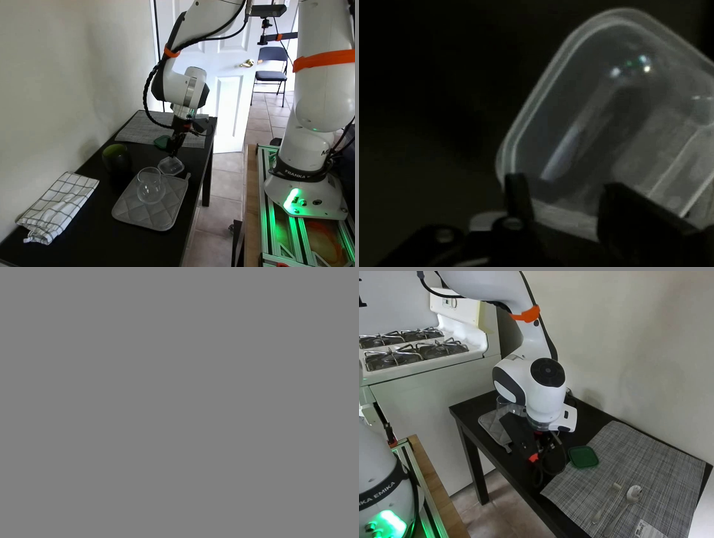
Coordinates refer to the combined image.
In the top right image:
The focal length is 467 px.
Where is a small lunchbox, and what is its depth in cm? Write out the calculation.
Position in the image: (617, 117)
Edge pixels: (573, 210), (685, 41)
Span in pixels = sqrt((685 - 573)**2 + (210 - 41)**2) = 203 px
Actual span ~ 8.1 cm
Depth = focal length * actual span / span in pixels = 467 * 8.1 / 203 = 18.6 cm
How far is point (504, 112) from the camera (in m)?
0.177
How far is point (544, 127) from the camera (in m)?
0.178
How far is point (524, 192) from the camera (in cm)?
15.0
